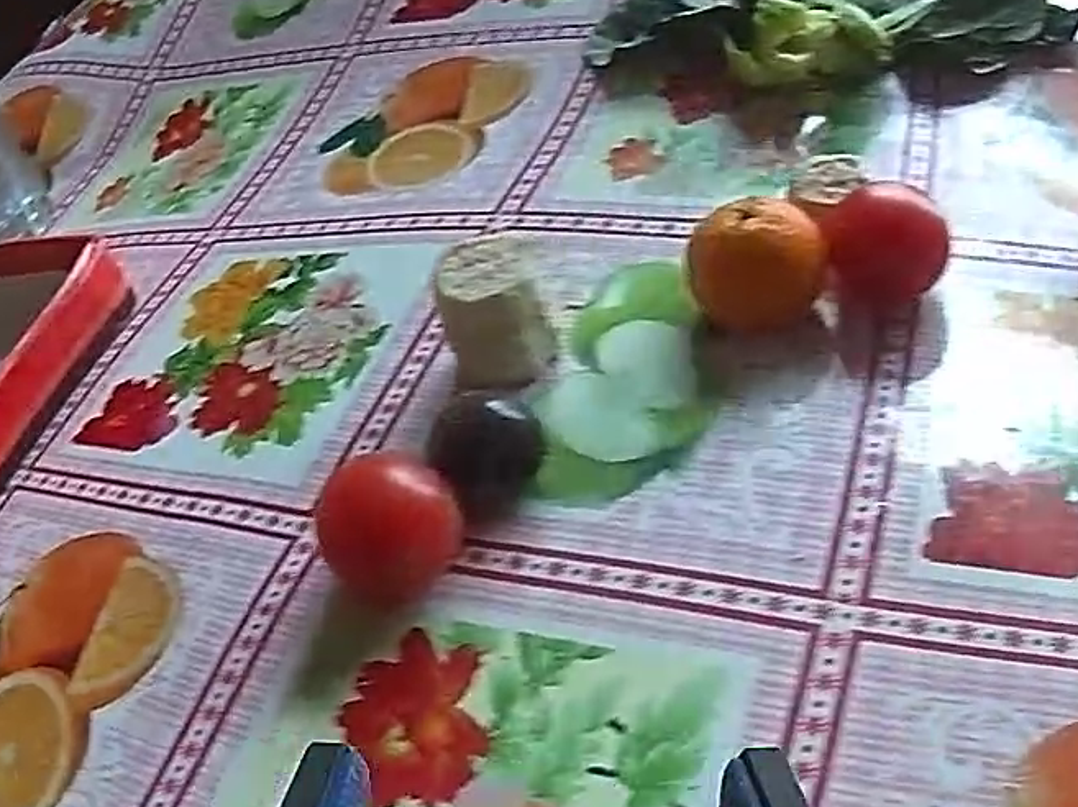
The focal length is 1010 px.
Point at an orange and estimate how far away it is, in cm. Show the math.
Position in the image: (752, 258)
Opposite edges: (686, 264), (826, 264)
Apparent span = 826 - 686 = 140 px
True span ≈ 3.4 cm
Distance = focal length * true span / apparent span = 1010 * 3.4 / 140 = 24.5 cm
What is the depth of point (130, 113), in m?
0.45
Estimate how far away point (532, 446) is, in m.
0.22
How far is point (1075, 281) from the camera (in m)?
0.23
